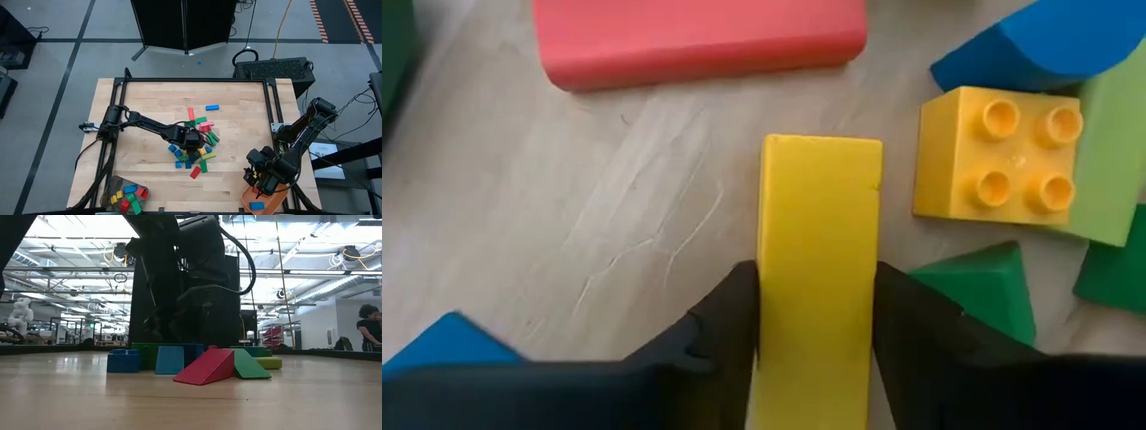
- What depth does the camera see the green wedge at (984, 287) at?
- 9.3 cm
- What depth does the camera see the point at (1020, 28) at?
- 8.2 cm
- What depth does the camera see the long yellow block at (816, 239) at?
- 9.4 cm
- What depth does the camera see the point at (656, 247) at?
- 10.7 cm
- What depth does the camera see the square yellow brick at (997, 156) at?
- 9.3 cm
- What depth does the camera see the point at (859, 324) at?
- 9.6 cm
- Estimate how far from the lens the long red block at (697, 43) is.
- 9.3 cm
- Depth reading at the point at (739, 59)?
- 9.6 cm
